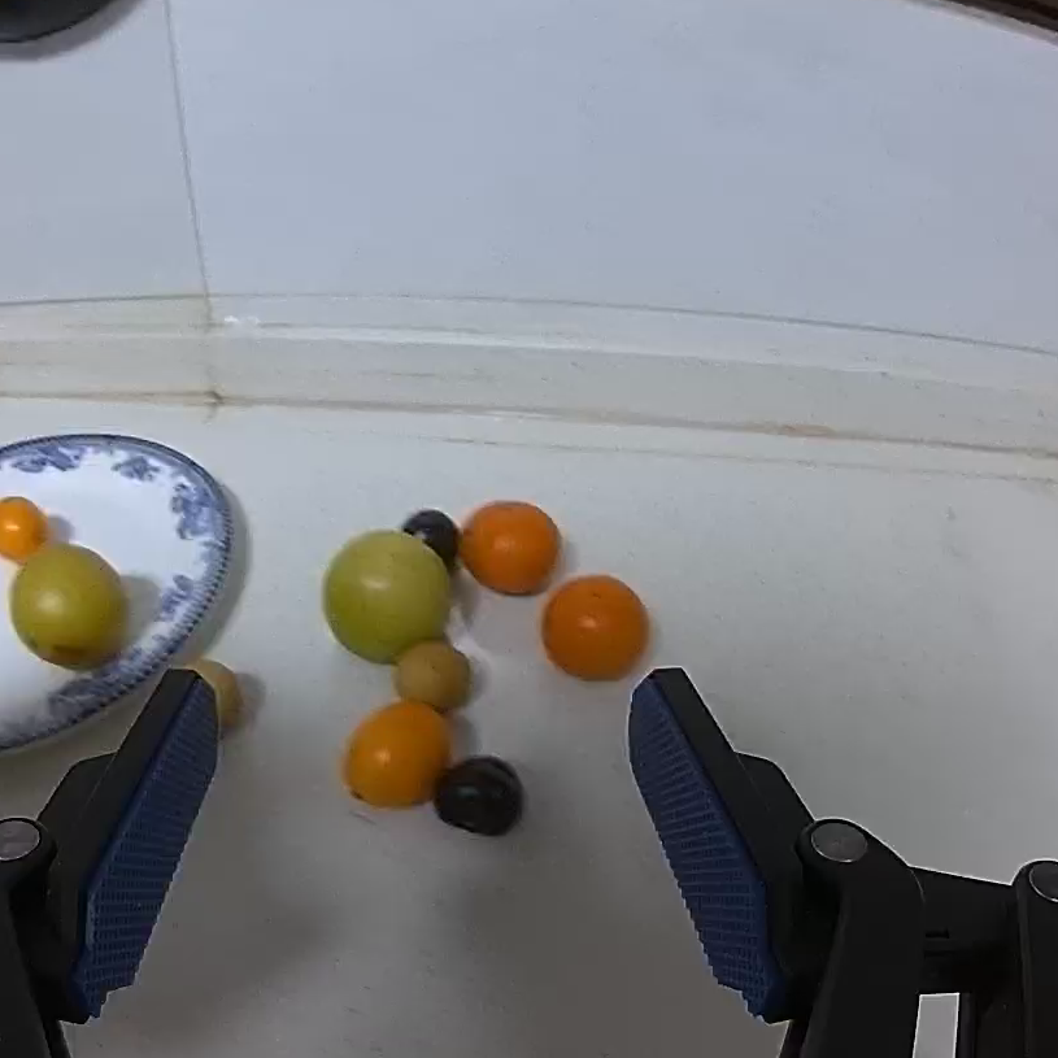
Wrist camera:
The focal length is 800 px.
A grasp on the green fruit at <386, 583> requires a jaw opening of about 4.8 cm.
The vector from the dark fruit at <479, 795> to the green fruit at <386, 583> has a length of 8.7 cm.
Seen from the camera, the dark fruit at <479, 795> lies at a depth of 23.1 cm.
